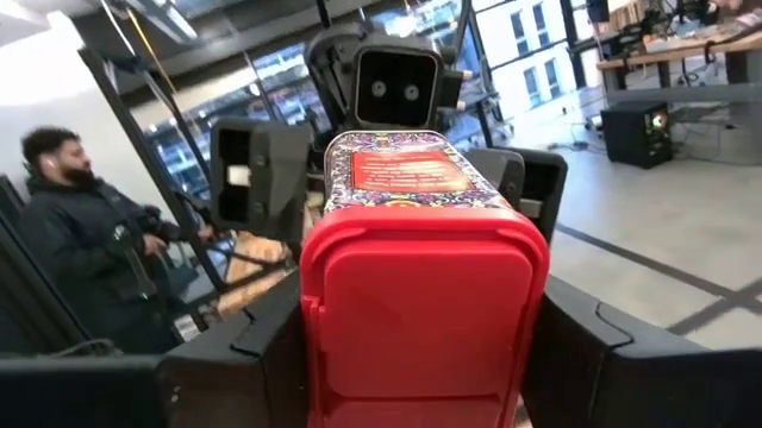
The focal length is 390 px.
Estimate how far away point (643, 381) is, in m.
0.053
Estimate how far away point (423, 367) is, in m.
0.077
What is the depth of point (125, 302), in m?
1.641
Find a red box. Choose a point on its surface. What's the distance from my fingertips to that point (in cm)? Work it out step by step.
Where the fingertips would meet: at (416, 278), depth ≈ 10.9 cm
Red box: at (424, 256), depth ≈ 6.8 cm
Forward = object depth - fingertip depth = 6.8 - 10.9 = -4.1 cm
Right of the fingertips ≈ -0.3 cm
Down from the fingertips ≈ -1.1 cm
Straight-line distance = √(forward² + right² + down²) = √((-4.1)² + (-0.3)² + (-1.1)²) = 4.3 cm
